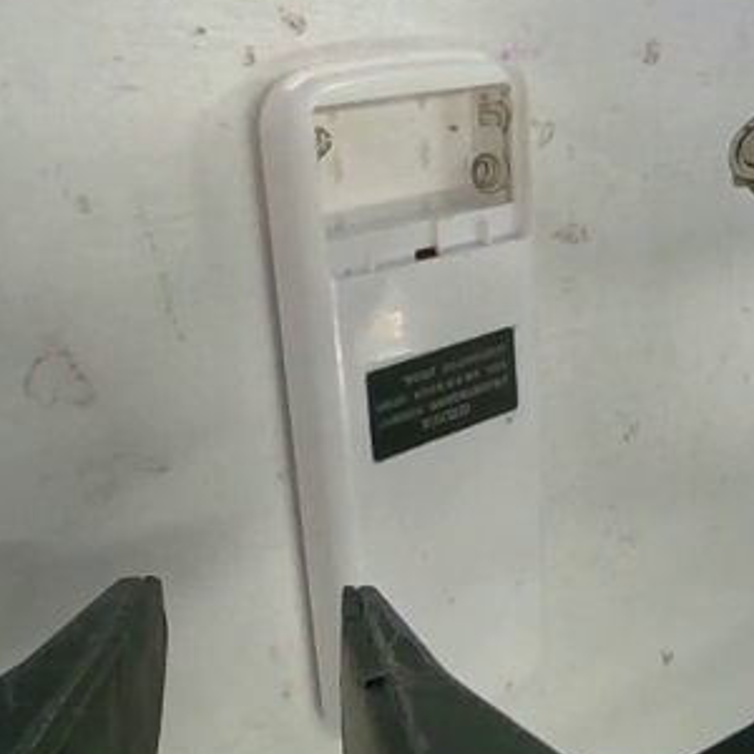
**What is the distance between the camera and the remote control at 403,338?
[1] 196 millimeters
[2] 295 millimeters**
1

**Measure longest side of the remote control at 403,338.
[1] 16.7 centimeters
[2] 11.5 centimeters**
2

